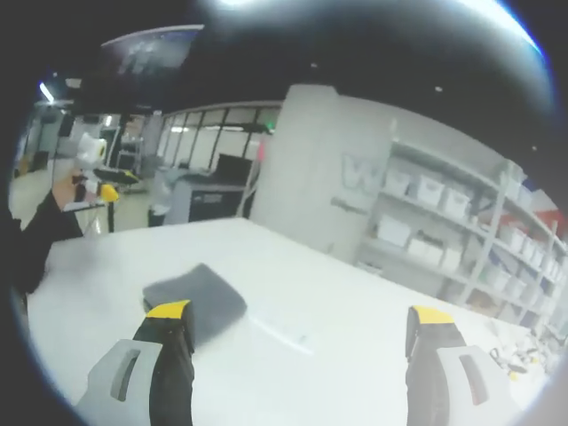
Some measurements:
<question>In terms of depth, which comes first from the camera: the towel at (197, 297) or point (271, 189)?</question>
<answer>the towel at (197, 297)</answer>
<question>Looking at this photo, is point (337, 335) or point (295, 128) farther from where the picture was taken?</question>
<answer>point (295, 128)</answer>
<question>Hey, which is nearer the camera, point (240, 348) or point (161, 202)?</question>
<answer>point (240, 348)</answer>
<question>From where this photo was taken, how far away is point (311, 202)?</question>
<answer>~2.65 m</answer>
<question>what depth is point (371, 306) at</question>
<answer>~0.57 m</answer>
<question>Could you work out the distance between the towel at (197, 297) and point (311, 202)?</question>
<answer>~2.40 m</answer>
